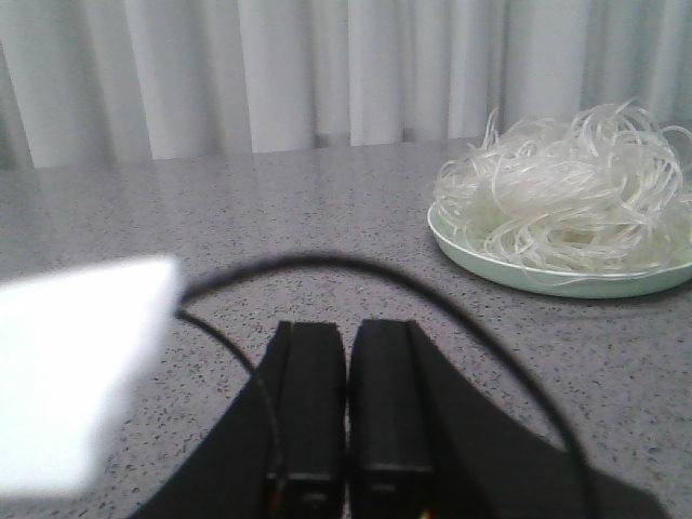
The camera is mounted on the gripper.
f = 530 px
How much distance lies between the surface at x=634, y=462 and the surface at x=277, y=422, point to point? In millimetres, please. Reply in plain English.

Roughly 172 mm in a straight line.

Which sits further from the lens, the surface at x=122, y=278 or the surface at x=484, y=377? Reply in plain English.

The surface at x=484, y=377 is farther.

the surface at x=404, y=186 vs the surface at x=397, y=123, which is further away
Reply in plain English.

Looks like the surface at x=397, y=123.

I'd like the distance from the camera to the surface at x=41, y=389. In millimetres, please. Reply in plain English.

Somewhere near 111 mm.

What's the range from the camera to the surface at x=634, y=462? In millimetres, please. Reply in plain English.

195 mm, roughly.

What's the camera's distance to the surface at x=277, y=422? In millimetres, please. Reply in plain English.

Close to 79 mm.

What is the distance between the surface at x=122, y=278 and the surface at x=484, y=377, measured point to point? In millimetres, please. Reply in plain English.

Just about 168 mm.

